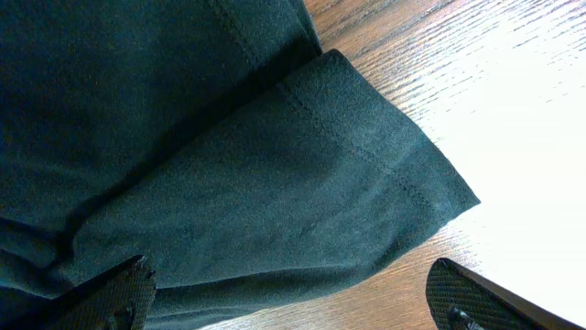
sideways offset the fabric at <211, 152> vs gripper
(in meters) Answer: 0.035 meters left.
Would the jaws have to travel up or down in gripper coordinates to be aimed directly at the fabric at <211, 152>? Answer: Up.
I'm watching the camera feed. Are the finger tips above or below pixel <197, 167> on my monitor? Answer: Below.
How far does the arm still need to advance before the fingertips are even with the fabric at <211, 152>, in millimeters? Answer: About 50 millimeters.
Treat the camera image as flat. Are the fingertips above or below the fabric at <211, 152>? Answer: Below.
